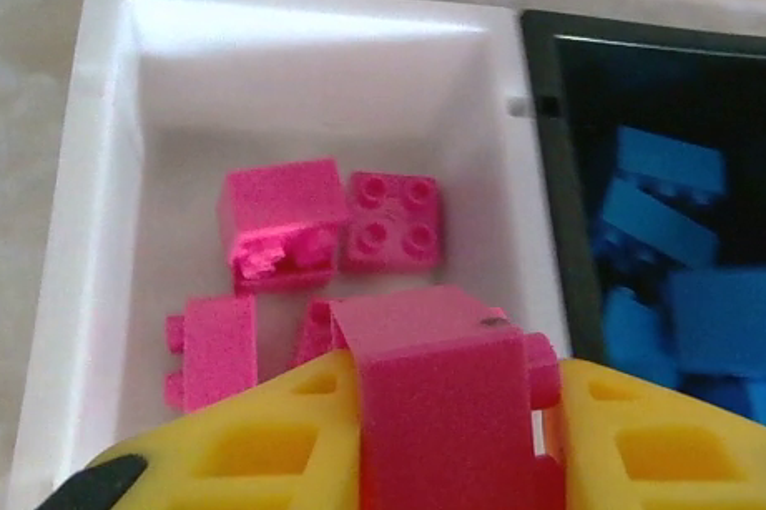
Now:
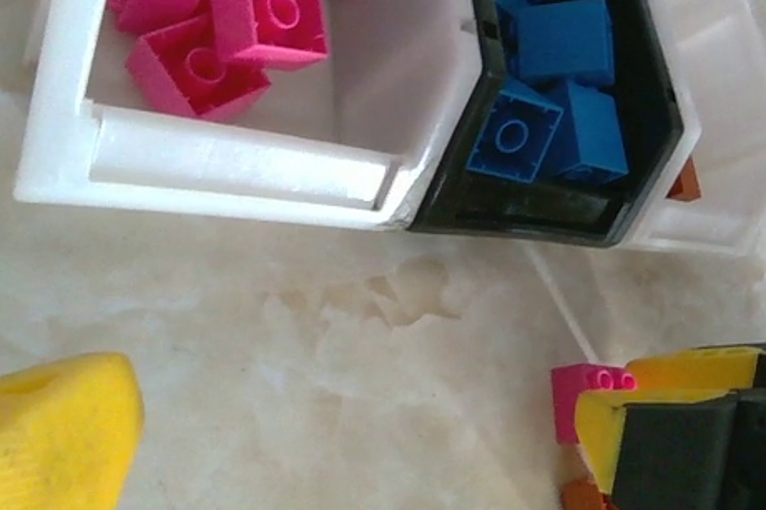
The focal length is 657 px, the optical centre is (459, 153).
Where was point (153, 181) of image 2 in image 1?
out of view
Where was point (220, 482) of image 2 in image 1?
out of view
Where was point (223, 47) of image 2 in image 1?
hidden
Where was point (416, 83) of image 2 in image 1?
hidden
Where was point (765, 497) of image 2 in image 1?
out of view
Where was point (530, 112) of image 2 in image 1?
hidden
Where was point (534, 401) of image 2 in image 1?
out of view
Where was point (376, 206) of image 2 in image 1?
out of view
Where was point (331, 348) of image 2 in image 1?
out of view
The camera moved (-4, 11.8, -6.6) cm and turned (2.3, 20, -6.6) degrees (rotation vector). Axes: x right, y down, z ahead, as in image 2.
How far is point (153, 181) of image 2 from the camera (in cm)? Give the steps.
Match in image 1: out of view, so can't triangulate
Depth by eye: about 17.9 cm
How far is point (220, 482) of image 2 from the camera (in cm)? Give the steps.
Match in image 1: out of view, so can't triangulate
Depth by eye: about 19.3 cm
